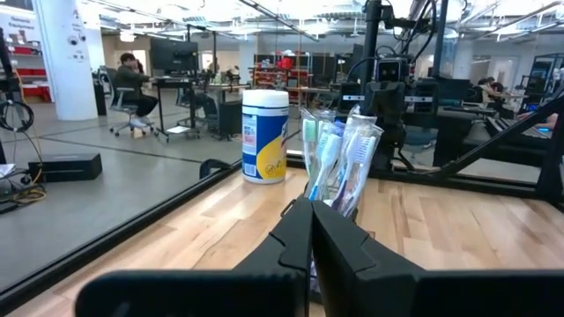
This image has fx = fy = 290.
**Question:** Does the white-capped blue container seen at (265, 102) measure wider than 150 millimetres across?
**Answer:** No.

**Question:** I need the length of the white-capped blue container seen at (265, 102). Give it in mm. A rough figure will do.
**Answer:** 234

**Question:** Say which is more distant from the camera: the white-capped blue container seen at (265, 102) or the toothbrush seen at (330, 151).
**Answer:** white-capped blue container

